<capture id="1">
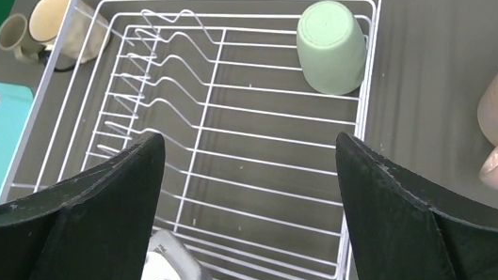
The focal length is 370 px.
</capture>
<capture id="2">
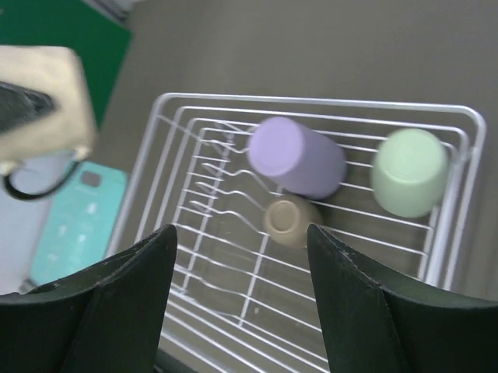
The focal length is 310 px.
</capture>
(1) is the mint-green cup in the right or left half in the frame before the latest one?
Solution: Right
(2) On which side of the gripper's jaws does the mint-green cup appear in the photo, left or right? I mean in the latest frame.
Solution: Right
